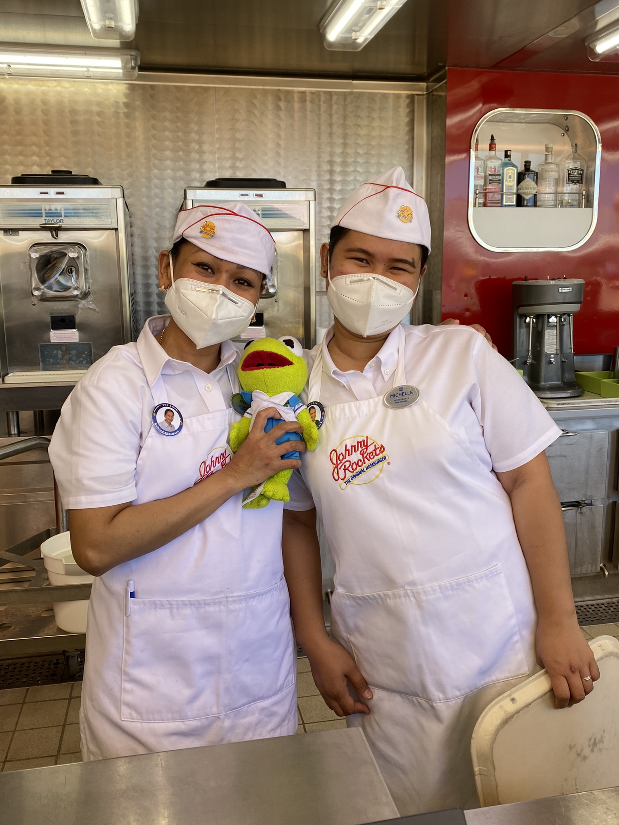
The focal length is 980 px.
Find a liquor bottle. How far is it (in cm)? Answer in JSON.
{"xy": [492, 177], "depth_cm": 368.4}
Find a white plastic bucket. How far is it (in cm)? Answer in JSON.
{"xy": [65, 576], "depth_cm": 241.1}
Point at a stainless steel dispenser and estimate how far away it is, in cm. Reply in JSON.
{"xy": [289, 247], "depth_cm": 338.9}
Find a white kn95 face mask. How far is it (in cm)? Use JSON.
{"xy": [207, 310], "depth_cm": 165.3}
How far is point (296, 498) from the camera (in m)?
1.768
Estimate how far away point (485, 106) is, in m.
3.617
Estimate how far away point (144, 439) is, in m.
1.600
